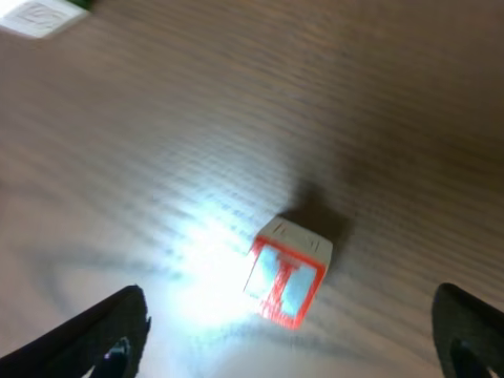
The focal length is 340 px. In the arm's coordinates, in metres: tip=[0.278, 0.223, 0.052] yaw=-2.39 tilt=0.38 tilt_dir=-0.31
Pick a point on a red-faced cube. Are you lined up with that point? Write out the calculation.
Red-faced cube: at (291, 251)
Where the gripper would land: (300, 274)
Gap right in the image: about -0.004 m
Gap up in the image: about 0.008 m
Image right, in the arm's axes = (cos(yaw), sin(yaw)) = (cos(-2.39), sin(-2.39)) = (-0.731, -0.683)
Image up, in the arm's axes = (-sin(yaw), cos(yaw)) = (0.683, -0.731)
Move = gap right * image right + gap up * image up = -0.004 * (-0.731, -0.683) + 0.008 * (0.683, -0.731) = (0.008, -0.003) m
Goal = tip + move = (0.278, 0.223) + (0.008, -0.003) = (0.286, 0.220) m
Length of the move = sqrt(0.008^2 + (-0.003)^2) = 0.009 m
Lined up (within 0.02 m)? 0.009 < 0.02, so yes
